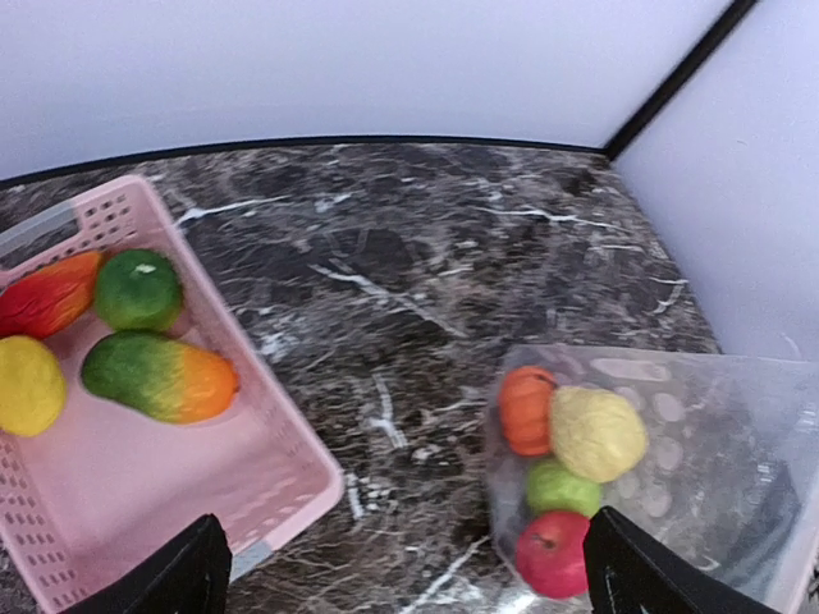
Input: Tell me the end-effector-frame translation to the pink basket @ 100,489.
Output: 22.8 centimeters to the left / 14.2 centimeters down / 11.7 centimeters forward
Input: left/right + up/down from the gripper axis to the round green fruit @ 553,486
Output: 12.4 centimeters to the right / 18.1 centimeters down
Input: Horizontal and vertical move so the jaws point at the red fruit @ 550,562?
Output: 11.1 centimeters to the right / 20.0 centimeters down
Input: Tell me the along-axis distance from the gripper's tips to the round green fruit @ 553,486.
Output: 17.9 centimeters
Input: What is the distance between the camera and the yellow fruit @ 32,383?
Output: 23.0 centimeters
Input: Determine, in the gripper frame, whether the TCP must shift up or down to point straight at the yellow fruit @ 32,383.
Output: down
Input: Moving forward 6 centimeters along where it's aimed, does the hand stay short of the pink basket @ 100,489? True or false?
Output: true
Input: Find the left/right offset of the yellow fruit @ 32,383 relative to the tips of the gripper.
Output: 25.9 centimeters to the left
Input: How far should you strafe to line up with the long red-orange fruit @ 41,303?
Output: 28.0 centimeters to the left
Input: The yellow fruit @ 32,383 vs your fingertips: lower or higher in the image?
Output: higher
